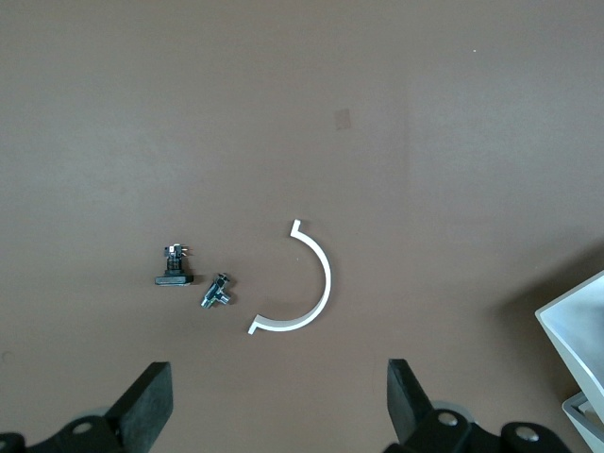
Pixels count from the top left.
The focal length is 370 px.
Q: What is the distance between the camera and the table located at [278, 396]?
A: Maybe 0.605 m.
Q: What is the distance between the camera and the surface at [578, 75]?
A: Maybe 0.526 m.
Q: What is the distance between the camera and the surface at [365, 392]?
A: Maybe 0.595 m.
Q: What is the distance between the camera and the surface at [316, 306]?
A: Maybe 0.583 m.
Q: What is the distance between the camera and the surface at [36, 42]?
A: Maybe 0.565 m.
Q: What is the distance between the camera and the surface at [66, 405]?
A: Maybe 0.628 m.
